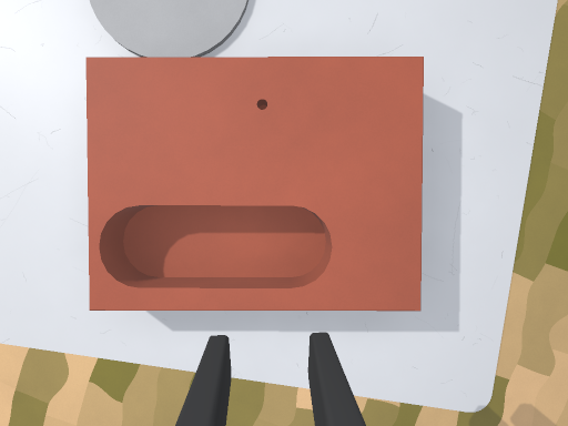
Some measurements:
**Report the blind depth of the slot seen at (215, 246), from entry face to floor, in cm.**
about 2.6 cm

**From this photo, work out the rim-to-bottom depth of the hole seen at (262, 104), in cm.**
about 1.0 cm

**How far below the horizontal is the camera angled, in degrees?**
about 89°

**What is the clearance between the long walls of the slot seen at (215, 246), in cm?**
about 4.4 cm

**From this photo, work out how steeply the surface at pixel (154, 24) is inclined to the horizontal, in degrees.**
about 0°

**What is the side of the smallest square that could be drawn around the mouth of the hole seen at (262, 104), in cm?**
about 0.6 cm

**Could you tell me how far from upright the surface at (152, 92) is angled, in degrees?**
about 90°

